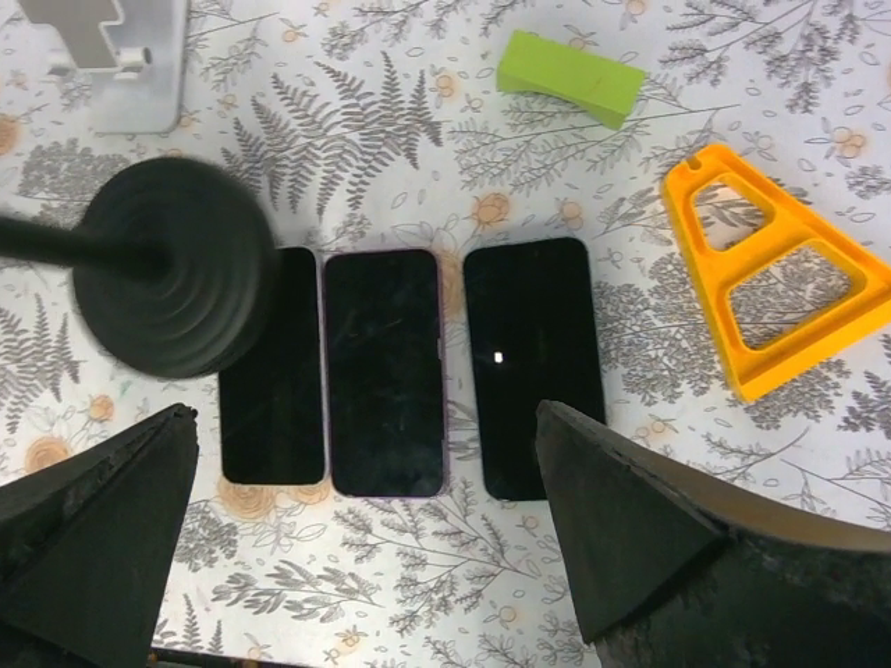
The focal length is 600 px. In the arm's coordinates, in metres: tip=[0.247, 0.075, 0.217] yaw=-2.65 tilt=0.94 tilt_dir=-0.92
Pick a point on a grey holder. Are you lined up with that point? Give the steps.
Grey holder: at (121, 61)
Where the gripper would land if lowered vertically: (450, 389)
Offset right in the picture ≈ -0.188 m
Offset up in the picture ≈ 0.198 m
Picture right, in the arm's axes = (cos(yaw), sin(yaw)) = (cos(-2.65), sin(-2.65)) = (-0.882, -0.472)
Picture up, in the arm's axes = (-sin(yaw), cos(yaw)) = (0.472, -0.882)
Move = offset right × picture right + offset up × picture up = -0.188 × (-0.882, -0.472) + 0.198 × (0.472, -0.882) = (0.259, -0.086) m
New position = tip + move = (0.247, 0.075) + (0.259, -0.086) = (0.506, -0.011) m
Length of the move = √(0.259² + (-0.086)²) = 0.273 m
Lined up (within 0.02 m)? 0.273 ≥ 0.02, so no
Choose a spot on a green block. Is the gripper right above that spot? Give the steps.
Green block: at (570, 77)
Where the gripper would land if lowered vertically: (450, 389)
Offset right in the picture ≈ 0.070 m
Offset up in the picture ≈ 0.169 m
Picture right, in the arm's axes = (cos(yaw), sin(yaw)) = (cos(-2.65), sin(-2.65)) = (-0.882, -0.472)
Picture up, in the arm's axes = (-sin(yaw), cos(yaw)) = (0.472, -0.882)
Move = offset right × picture right + offset up × picture up = 0.070 × (-0.882, -0.472) + 0.169 × (0.472, -0.882) = (0.018, -0.182) m
New position = tip + move = (0.247, 0.075) + (0.018, -0.182) = (0.265, -0.107) m
Length of the move = √(0.018² + (-0.182)²) = 0.183 m
Lined up (within 0.02 m)? 0.183 ≥ 0.02, so no
